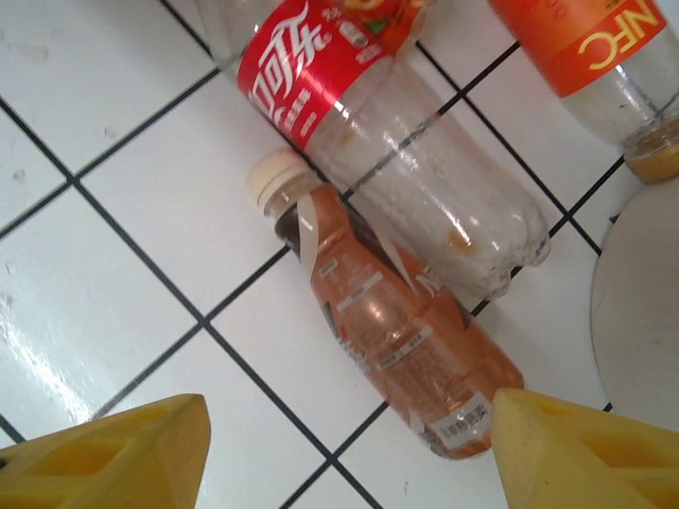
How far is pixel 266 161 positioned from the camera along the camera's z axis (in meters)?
0.202

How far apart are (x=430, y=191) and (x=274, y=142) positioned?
0.092 m

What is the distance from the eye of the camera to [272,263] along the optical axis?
0.227m

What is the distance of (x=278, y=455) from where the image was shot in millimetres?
219

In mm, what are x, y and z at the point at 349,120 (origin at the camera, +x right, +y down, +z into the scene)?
(5, -60, 182)

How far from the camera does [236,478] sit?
8.44 inches

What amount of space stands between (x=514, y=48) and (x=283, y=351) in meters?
0.232

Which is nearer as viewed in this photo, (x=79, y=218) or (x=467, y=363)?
(x=467, y=363)

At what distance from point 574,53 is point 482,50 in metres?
0.056

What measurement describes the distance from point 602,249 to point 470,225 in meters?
0.117

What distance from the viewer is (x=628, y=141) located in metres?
0.252

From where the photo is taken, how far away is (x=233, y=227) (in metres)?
0.225

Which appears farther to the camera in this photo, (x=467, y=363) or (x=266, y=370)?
(x=266, y=370)

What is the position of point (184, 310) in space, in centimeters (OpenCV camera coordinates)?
(-8.1, 2.7, 21.8)

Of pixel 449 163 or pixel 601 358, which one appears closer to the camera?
pixel 449 163

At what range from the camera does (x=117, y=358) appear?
0.691 ft

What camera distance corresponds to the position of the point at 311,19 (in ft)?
0.579

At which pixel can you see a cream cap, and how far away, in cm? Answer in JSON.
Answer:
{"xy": [276, 180], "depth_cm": 19.9}
